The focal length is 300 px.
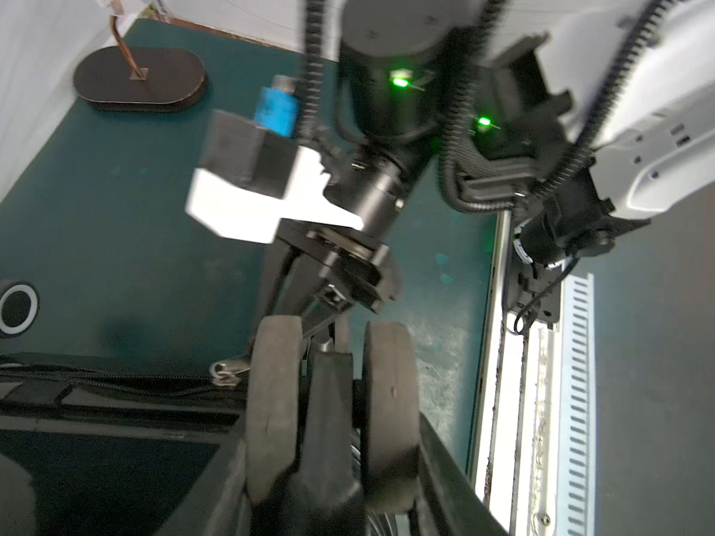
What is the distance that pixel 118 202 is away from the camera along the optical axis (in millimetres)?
413

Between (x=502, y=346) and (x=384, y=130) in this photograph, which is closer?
(x=384, y=130)

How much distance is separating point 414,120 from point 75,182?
0.525m

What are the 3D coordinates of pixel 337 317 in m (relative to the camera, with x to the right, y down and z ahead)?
(-0.014, 0.029, 0.188)

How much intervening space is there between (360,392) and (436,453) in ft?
0.080

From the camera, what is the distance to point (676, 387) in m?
0.419

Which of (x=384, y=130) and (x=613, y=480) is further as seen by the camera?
(x=613, y=480)

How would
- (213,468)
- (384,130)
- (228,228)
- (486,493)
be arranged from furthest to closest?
(486,493) → (384,130) → (228,228) → (213,468)

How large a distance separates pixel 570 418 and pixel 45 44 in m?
0.892

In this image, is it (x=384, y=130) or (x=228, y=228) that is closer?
(x=228, y=228)

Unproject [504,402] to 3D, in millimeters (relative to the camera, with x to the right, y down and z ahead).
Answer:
(179, 155, 391)

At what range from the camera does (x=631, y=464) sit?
38.6cm

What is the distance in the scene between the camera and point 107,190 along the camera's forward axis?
1.367 feet

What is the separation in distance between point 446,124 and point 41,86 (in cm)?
63.4

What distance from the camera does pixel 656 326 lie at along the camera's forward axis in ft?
1.445

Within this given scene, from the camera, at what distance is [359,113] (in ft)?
0.569

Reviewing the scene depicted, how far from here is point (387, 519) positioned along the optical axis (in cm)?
9.6

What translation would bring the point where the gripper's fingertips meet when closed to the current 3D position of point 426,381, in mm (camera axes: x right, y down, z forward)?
(93, 85, 295)

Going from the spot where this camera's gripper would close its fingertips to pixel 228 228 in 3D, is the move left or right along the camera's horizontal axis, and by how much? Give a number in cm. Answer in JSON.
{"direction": "left", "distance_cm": 4.5}

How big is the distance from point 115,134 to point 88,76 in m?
0.106

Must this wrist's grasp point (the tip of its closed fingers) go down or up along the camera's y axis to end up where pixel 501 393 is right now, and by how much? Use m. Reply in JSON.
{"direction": "down", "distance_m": 0.097}

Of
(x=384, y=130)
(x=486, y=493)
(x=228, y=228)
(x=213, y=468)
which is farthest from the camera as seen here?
(x=486, y=493)

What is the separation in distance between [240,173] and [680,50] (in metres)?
0.220

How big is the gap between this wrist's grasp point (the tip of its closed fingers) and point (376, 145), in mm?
151

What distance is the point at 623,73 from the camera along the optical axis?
0.166m

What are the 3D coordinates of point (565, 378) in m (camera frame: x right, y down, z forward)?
(0.260, 0.130, 0.406)

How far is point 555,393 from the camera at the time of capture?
1.309ft
